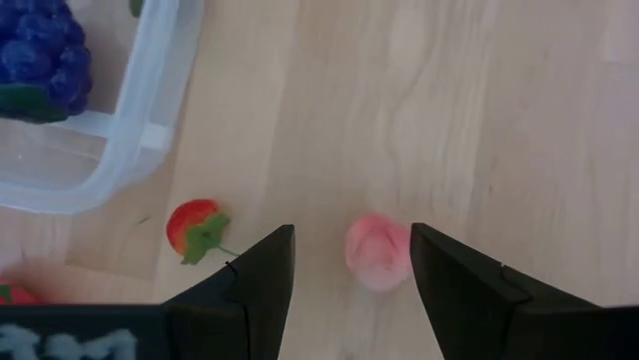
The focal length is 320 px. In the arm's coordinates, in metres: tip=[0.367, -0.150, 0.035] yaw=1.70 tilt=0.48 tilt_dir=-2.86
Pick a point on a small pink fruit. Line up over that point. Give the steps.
Small pink fruit: at (377, 250)
Going straight down, the gripper lands at: (349, 233)
Error right in the image ≈ 0.010 m
Error up in the image ≈ -0.005 m
Image right, in the arm's axes = (cos(yaw), sin(yaw)) = (cos(1.70), sin(1.70)) = (-0.129, 0.992)
Image up, in the arm's axes = (-sin(yaw), cos(yaw)) = (-0.992, -0.129)
Move = error right × image right + error up × image up = 0.010 × (-0.129, 0.992) + (-0.005) × (-0.992, -0.129) = (0.004, 0.011) m
Target = tip + move = (0.367, -0.150) + (0.004, 0.011) = (0.371, -0.139) m
Length of the move = √(0.004² + 0.011²) = 0.012 m
Lined up before the move (within 0.02 m)? 0.012 < 0.02, so yes
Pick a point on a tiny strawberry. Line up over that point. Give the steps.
Tiny strawberry: at (195, 230)
Going straight down, the gripper lands at: (349, 233)
Error right in the image ≈ -0.066 m
Error up in the image ≈ 0.001 m
Image right, in the arm's axes = (cos(yaw), sin(yaw)) = (cos(1.70), sin(1.70)) = (-0.129, 0.992)
Image up, in the arm's axes = (-sin(yaw), cos(yaw)) = (-0.992, -0.129)
Move = error right × image right + error up × image up = -0.066 × (-0.129, 0.992) + 0.001 × (-0.992, -0.129) = (0.008, -0.066) m
Target = tip + move = (0.367, -0.150) + (0.008, -0.066) = (0.375, -0.216) m
Length of the move = √(0.008² + (-0.066)²) = 0.066 m
Lined up before the move (within 0.02 m)? 0.066 ≥ 0.02, so no
